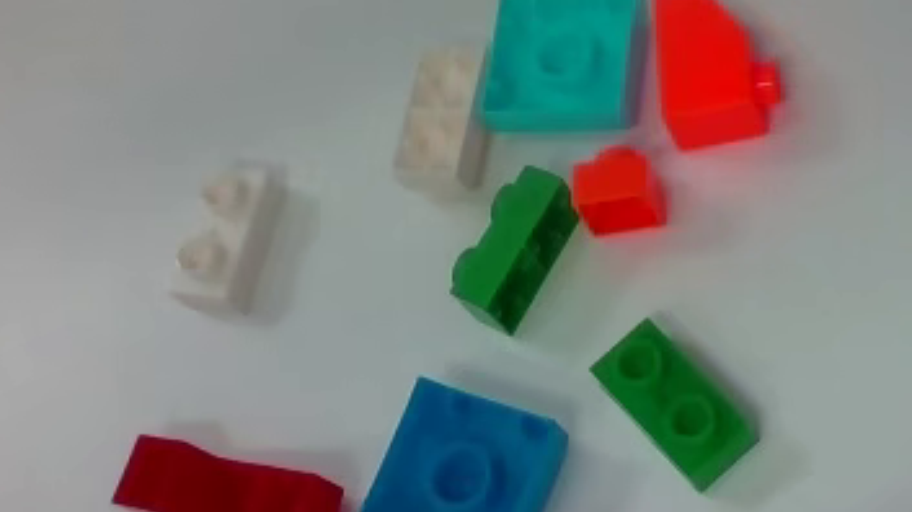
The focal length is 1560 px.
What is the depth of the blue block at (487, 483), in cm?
31.2
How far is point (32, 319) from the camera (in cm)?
36.0
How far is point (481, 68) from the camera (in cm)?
33.6
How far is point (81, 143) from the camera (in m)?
0.376
